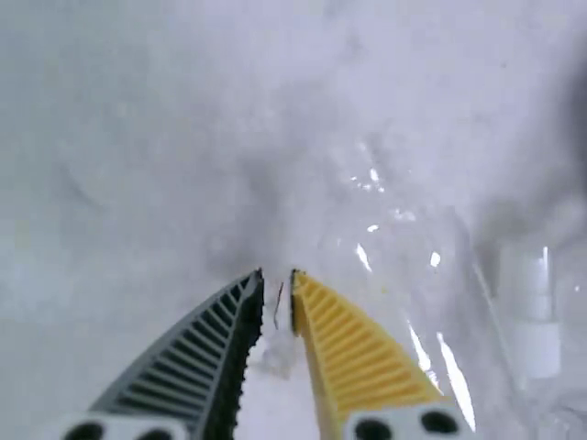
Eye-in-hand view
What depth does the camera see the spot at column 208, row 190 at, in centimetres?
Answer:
Maybe 12.9 cm.
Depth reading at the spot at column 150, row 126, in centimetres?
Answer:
Depth: 12.4 cm.
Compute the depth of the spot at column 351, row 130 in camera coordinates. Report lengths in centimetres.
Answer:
That's 13.1 cm.
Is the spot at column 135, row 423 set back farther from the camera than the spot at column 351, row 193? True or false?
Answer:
false
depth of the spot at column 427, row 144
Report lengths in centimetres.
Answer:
13.4 cm or so.
